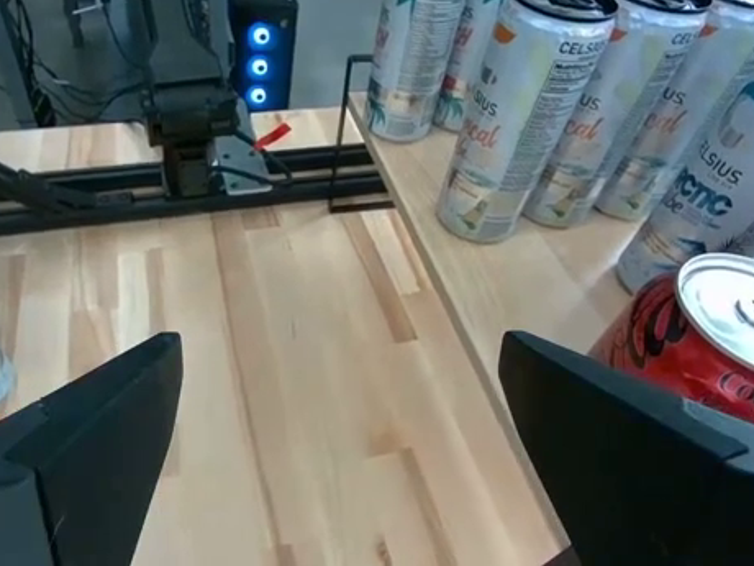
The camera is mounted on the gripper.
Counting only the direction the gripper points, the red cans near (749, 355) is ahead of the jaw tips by 4.9cm.
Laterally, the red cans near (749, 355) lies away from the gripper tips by 12.9cm to the right.
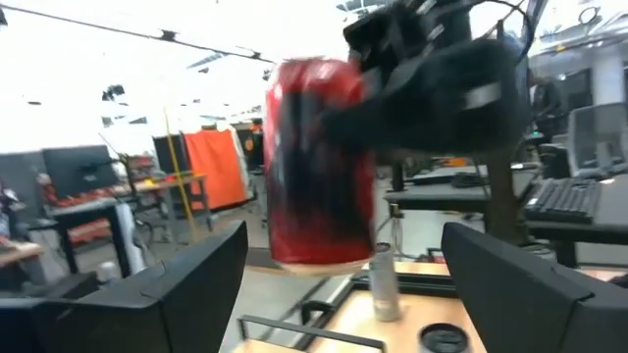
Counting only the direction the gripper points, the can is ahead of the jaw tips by 7.1cm.
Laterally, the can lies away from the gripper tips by 0.9cm to the left.
